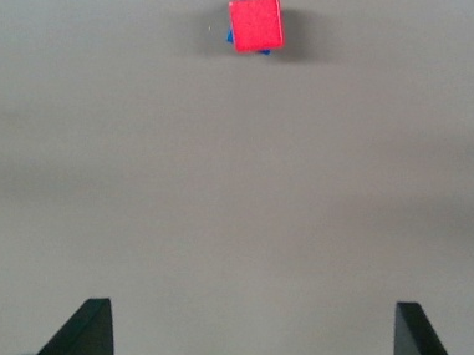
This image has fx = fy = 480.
1. From the fingertips, how far forward (along the gripper axis) is the red block? (Unit: cm)
33 centimetres
2. How much should the claw move across and up or down to aim at the red block? (Unit: cm)
left: 2 centimetres, then up: 14 centimetres
